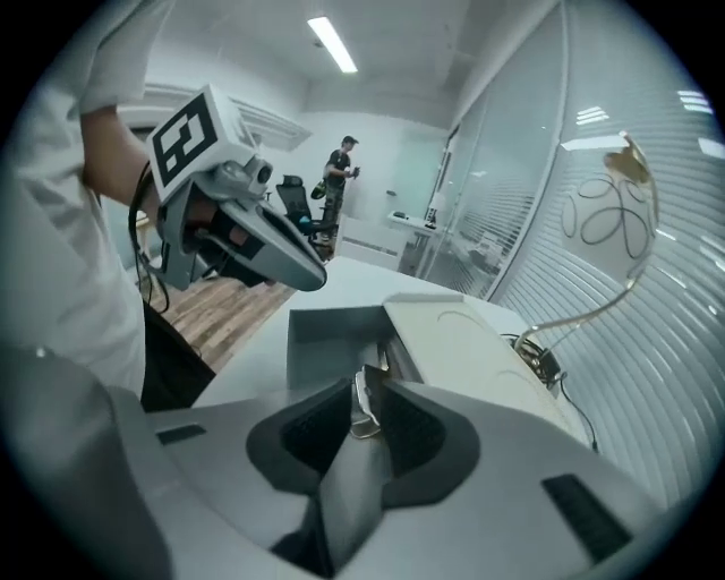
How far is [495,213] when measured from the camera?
0.734 m

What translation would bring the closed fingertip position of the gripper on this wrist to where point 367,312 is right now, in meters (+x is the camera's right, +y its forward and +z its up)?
(0.010, 0.117, 0.027)

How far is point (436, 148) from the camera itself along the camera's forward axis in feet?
7.794

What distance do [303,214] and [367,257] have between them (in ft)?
4.654

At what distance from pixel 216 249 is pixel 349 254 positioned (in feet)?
2.766

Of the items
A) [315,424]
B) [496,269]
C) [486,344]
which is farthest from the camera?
[496,269]

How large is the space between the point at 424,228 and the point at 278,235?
1.795 m

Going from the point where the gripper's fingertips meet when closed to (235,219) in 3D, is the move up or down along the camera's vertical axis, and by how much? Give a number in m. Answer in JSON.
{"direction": "up", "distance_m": 0.108}

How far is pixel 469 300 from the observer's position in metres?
0.442

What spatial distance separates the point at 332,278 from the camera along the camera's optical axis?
400 mm

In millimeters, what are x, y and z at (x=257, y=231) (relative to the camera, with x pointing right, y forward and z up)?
(-84, 116, 47)

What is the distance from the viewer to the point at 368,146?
2565 millimetres

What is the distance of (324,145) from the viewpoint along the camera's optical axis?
2656 mm

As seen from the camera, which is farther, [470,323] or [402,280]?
[402,280]

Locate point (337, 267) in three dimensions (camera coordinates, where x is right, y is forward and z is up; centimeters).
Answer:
(-7.5, 44.8, 6.5)

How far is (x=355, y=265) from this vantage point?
477 mm

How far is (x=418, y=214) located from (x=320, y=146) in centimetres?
235.2

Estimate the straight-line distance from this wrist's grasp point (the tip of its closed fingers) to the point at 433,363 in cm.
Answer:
7.7

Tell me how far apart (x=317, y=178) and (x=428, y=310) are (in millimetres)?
3736

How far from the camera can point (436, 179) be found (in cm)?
264.1

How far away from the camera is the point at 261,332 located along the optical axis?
0.224 metres

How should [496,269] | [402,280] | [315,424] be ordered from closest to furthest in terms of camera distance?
[315,424] → [402,280] → [496,269]

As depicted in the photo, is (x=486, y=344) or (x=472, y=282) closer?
(x=486, y=344)

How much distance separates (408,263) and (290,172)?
3056 millimetres

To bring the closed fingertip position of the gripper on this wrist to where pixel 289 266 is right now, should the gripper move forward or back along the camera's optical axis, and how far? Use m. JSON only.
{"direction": "forward", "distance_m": 0.036}

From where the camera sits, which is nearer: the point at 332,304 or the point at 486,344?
the point at 486,344

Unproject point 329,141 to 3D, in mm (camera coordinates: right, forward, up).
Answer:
(-692, 2603, 2894)
